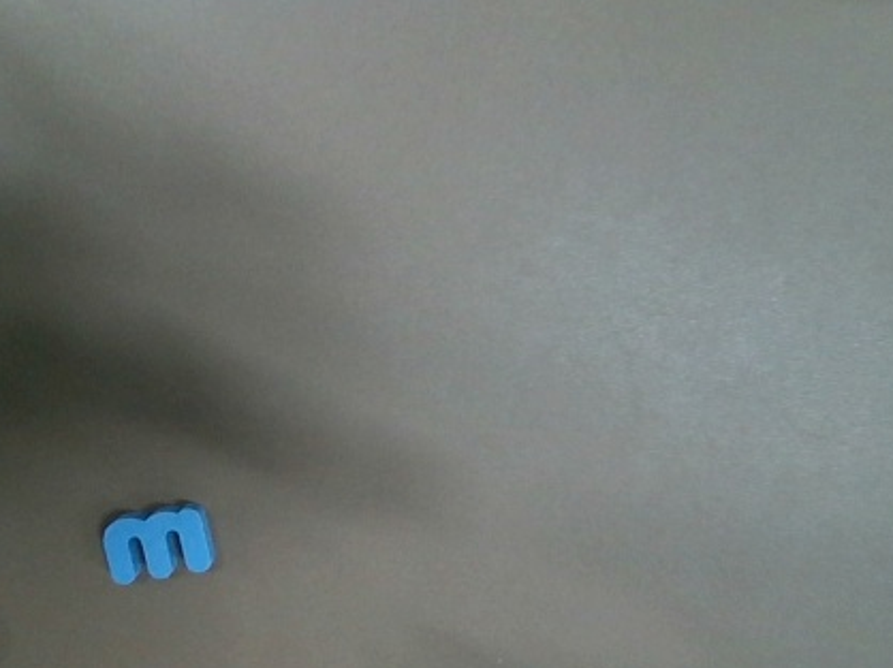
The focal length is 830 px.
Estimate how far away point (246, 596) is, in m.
0.300
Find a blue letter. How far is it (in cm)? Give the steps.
Pixel: (159, 538)
Edges: (105, 554), (210, 535)
Span in the image = sqrt((210 - 105)^2 + (554 - 535)^2) = 107 px
Real span: about 3.8 cm
Distance = focal length * real span / span in the image = 830 * 3.8 / 107 = 29.5 cm
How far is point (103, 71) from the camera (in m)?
0.269
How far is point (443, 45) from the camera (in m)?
0.267
